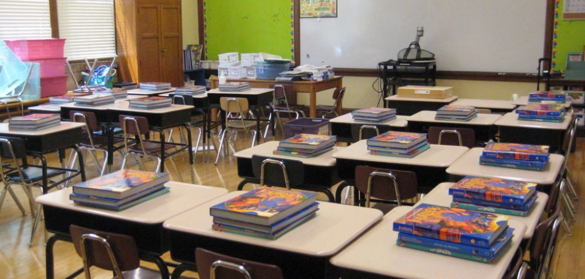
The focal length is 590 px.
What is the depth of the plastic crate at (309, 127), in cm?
452.3
